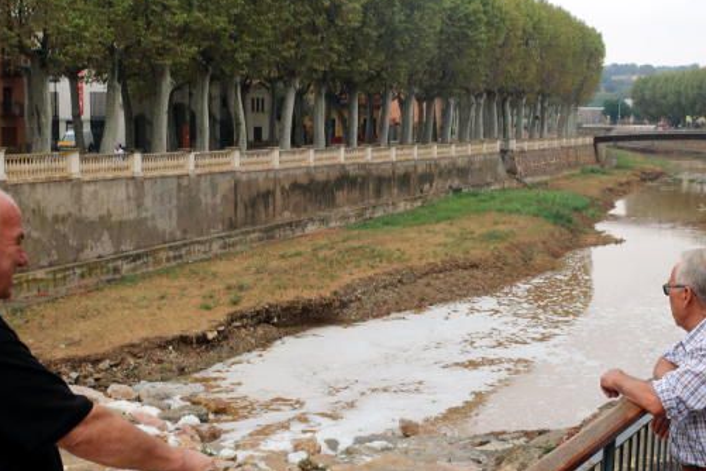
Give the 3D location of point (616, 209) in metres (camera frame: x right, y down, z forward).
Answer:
(15.45, -1.48, 63.92)

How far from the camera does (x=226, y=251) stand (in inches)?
1465

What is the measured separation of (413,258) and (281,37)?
1303cm

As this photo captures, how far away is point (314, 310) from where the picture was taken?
2893 centimetres

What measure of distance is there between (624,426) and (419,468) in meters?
12.2

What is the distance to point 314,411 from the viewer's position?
1998 cm

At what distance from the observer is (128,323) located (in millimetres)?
25439

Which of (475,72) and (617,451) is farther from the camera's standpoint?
(475,72)

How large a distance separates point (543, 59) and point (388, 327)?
56.4 m

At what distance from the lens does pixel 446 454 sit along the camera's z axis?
1679cm

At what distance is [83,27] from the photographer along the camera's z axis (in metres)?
32.0

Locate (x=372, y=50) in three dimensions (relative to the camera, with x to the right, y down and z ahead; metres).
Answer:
(0.90, -8.70, 51.38)

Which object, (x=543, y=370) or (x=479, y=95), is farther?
(x=479, y=95)

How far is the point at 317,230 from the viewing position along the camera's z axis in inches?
1726

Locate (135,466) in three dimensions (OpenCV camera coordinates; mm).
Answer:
(-567, 601, 2738)

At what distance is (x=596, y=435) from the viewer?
12.8 ft

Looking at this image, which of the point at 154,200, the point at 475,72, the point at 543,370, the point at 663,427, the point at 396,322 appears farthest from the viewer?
the point at 475,72

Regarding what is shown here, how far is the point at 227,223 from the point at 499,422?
2064 centimetres

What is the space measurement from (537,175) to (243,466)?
60232mm

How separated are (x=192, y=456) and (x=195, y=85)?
42949 mm

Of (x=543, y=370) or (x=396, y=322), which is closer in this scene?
(x=543, y=370)

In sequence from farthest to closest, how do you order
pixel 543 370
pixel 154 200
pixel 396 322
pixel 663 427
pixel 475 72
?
pixel 475 72 → pixel 154 200 → pixel 396 322 → pixel 543 370 → pixel 663 427

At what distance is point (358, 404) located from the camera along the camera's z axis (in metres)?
20.6
